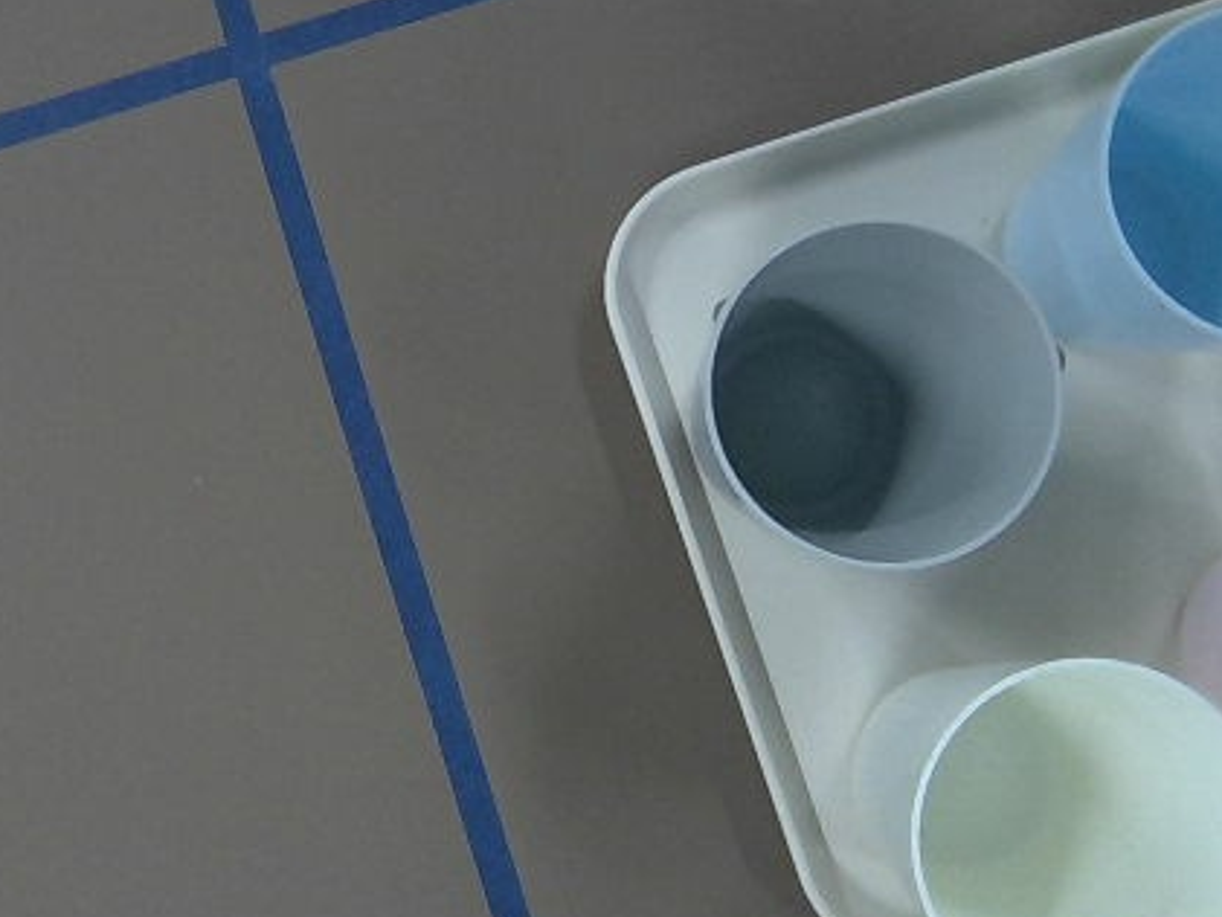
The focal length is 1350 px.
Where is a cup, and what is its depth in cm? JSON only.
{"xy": [1203, 216], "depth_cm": 36.4}
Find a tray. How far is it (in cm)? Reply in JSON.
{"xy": [1194, 454], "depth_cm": 37.0}
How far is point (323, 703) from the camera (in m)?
0.369
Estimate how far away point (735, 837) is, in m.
0.364
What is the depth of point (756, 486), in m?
0.368
